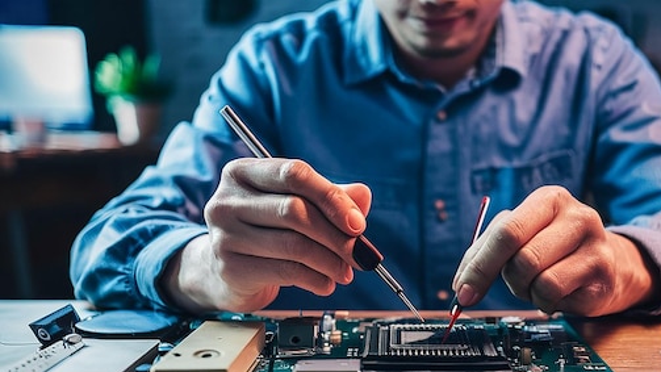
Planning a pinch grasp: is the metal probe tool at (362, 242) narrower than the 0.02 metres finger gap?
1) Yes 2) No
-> 1)
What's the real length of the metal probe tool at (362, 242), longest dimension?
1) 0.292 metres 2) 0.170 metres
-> 2)
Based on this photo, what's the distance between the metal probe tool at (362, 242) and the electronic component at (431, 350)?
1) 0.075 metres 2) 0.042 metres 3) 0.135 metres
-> 1)
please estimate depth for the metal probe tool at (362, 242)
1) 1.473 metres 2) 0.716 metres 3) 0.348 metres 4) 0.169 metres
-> 2)
